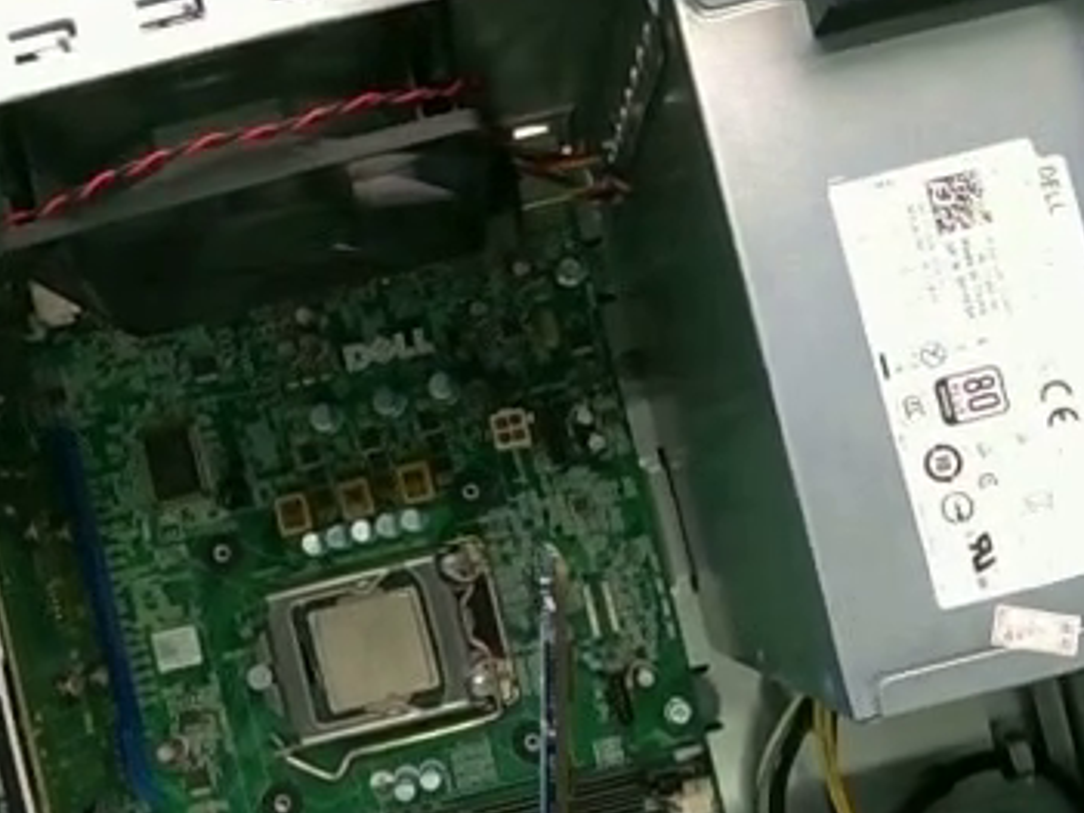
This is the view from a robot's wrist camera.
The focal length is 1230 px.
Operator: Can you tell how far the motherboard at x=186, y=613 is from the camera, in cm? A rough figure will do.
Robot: The depth is 36 cm.
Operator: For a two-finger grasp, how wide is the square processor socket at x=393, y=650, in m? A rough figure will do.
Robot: About 0.07 m across.
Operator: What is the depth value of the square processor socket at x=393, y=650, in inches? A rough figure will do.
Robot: It's 14 in away.
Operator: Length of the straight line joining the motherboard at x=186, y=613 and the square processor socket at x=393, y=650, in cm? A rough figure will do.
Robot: Somewhere around 6 cm.
